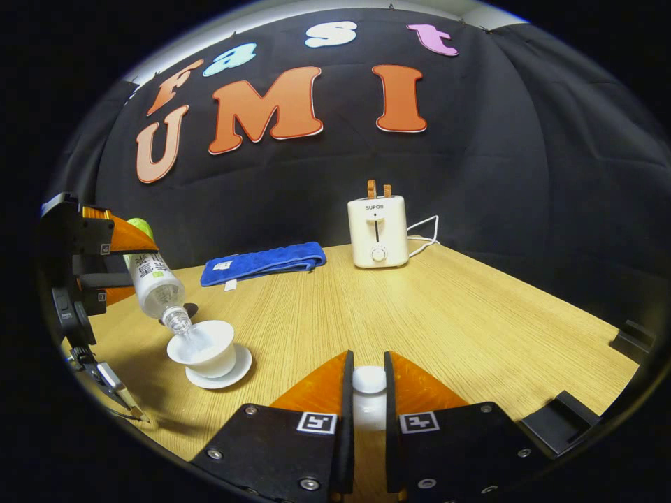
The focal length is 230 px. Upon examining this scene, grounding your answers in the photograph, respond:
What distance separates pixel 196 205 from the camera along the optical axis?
665 mm

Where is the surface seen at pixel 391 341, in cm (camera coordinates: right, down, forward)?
(6.6, 12.4, 24.5)

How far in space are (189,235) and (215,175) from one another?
25.7 centimetres

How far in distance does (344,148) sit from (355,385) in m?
0.726

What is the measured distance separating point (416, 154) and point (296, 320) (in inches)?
27.88

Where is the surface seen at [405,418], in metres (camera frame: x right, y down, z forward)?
(0.023, 0.070, 0.057)

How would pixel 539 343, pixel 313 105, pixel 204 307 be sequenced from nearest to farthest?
pixel 539 343
pixel 204 307
pixel 313 105

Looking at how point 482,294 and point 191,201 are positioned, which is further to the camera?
point 191,201

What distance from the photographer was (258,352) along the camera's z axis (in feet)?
0.819

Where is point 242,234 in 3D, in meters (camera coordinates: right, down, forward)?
(-0.320, -0.067, 0.724)

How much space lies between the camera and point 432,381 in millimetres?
89

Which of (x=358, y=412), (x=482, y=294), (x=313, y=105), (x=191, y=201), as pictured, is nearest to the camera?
(x=358, y=412)

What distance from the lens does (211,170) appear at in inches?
24.85

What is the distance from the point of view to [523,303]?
24.9 centimetres

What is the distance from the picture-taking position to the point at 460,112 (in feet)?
2.046

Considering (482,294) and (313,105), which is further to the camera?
(313,105)

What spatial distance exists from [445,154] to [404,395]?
0.869 m

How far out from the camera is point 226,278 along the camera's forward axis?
0.542 m

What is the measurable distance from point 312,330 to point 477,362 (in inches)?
8.45

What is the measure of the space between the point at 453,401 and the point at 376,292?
1.067 ft

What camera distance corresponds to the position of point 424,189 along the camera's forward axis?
2.407ft

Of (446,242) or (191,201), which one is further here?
(446,242)

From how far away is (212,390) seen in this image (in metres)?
0.172
